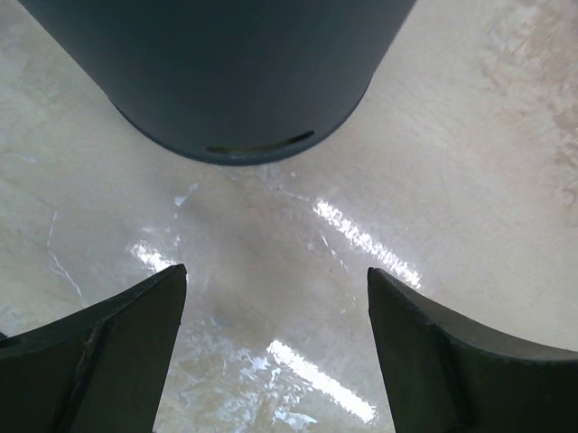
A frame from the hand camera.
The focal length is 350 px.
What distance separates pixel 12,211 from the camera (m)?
0.216 m

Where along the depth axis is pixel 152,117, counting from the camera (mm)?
176 mm

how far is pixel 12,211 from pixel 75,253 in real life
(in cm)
4.6 cm

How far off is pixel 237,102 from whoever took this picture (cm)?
14.4 cm

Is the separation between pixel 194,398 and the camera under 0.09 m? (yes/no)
no

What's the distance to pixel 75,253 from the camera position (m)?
0.218 m

